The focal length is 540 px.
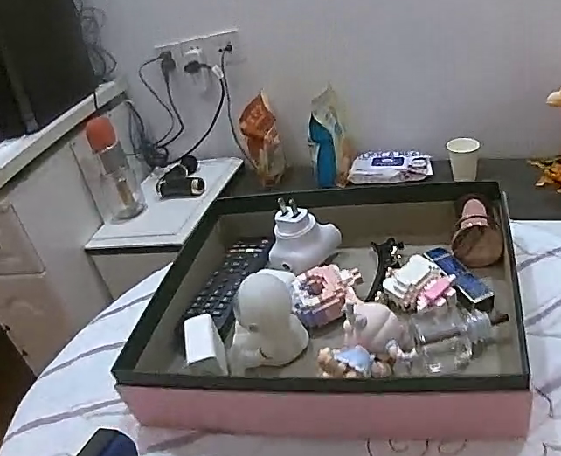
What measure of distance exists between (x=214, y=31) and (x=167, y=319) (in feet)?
3.416

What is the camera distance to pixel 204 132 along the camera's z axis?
1.453 meters

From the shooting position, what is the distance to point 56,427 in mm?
398

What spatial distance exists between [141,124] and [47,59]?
0.363 m

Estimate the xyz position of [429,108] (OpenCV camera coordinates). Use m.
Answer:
(0.351, -0.293, 1.247)

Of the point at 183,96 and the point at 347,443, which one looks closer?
the point at 347,443

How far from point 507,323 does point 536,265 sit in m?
0.082

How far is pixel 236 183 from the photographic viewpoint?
1413 mm

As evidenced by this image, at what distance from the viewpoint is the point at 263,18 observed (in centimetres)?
125.0

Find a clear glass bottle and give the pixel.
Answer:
[446, 341]

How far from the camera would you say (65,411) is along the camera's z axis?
41.2 cm

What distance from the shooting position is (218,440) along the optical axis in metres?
0.356

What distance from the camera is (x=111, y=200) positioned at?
1.282 metres

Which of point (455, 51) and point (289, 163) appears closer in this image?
point (455, 51)

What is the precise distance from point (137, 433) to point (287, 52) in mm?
1082

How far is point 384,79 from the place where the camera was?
124.3 centimetres

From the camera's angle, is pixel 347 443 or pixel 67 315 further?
pixel 67 315

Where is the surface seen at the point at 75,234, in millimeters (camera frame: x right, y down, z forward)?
(-501, 7, 1251)
